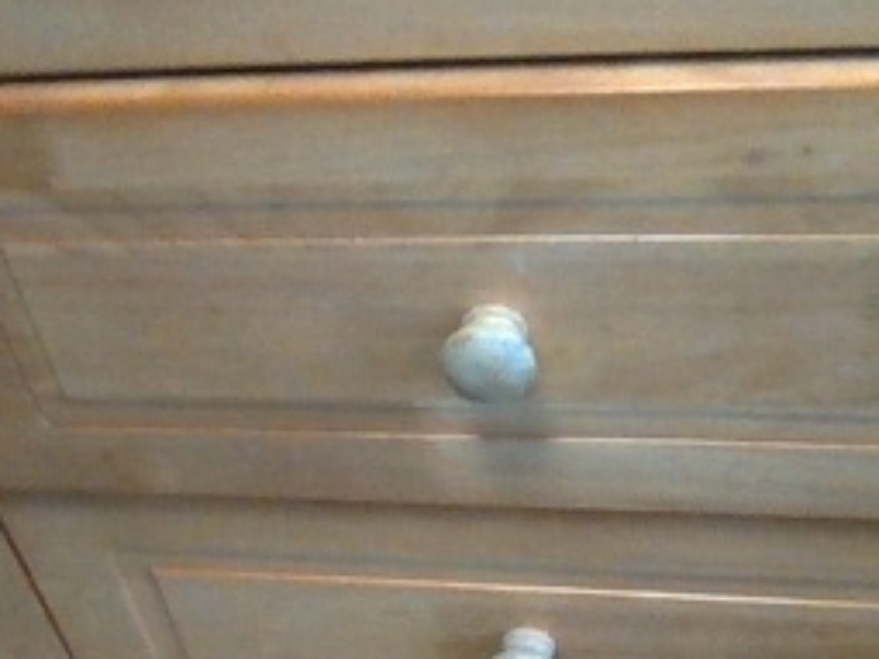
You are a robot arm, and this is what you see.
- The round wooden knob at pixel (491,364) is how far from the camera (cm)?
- I'd estimate 36.2 centimeters.
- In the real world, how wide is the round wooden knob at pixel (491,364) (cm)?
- About 2.4 centimeters across.
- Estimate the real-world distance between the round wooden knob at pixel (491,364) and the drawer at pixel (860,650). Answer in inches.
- That's roughly 7.4 inches.
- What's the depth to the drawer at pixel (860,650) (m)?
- 0.465 meters.
